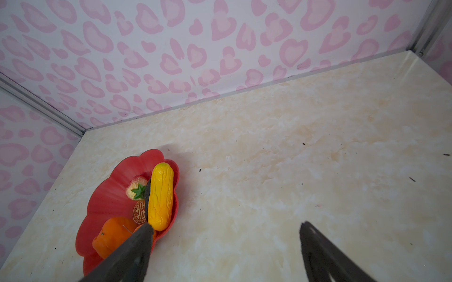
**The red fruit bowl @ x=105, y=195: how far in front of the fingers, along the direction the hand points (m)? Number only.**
0.24

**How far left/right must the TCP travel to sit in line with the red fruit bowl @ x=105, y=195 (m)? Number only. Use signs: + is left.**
0.30

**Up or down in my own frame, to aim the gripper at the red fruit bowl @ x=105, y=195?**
down

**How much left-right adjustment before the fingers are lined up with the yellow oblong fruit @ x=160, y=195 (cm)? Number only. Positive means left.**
12

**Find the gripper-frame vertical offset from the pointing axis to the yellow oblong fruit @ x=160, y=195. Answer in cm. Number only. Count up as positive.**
-14

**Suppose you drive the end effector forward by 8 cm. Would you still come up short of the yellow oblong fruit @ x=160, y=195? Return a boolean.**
True

